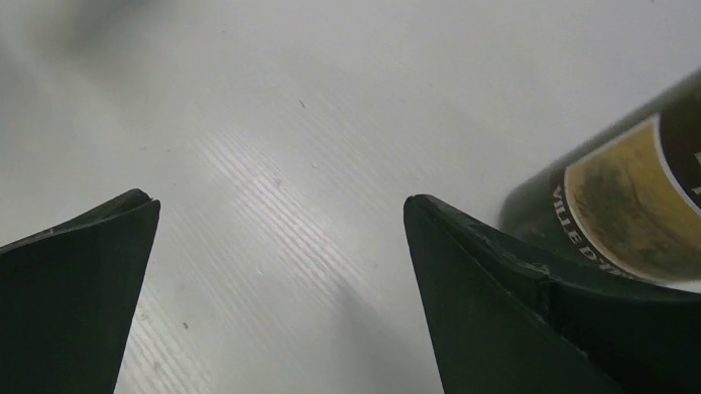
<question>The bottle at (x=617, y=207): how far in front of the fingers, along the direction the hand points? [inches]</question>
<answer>0.5 in</answer>
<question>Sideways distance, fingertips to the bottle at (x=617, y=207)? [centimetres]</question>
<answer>right: 13.6 cm</answer>
